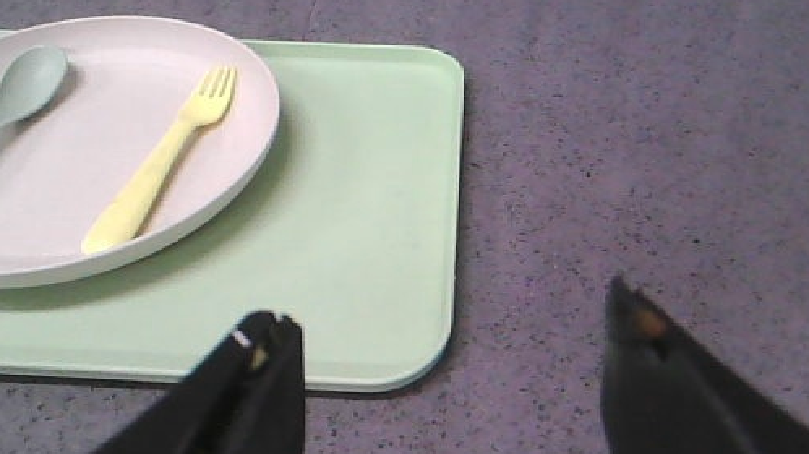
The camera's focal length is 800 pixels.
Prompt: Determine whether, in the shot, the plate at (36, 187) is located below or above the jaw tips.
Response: above

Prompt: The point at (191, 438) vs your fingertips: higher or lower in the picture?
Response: lower

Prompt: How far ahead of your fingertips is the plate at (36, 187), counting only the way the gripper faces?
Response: around 0.302 meters

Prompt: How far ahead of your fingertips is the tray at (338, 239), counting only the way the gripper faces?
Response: around 0.266 meters

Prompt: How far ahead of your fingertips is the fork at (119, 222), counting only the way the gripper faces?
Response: around 0.259 meters

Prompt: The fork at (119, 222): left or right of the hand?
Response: left

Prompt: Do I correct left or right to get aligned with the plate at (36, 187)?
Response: left

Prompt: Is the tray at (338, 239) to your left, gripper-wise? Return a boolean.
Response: true

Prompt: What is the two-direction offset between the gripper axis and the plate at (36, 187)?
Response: left by 0.221 meters / down by 0.105 meters

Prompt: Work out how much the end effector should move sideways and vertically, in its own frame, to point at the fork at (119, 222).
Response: left by 0.160 meters / down by 0.105 meters

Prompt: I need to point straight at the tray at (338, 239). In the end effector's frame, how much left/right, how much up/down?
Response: left by 0.053 meters / down by 0.118 meters

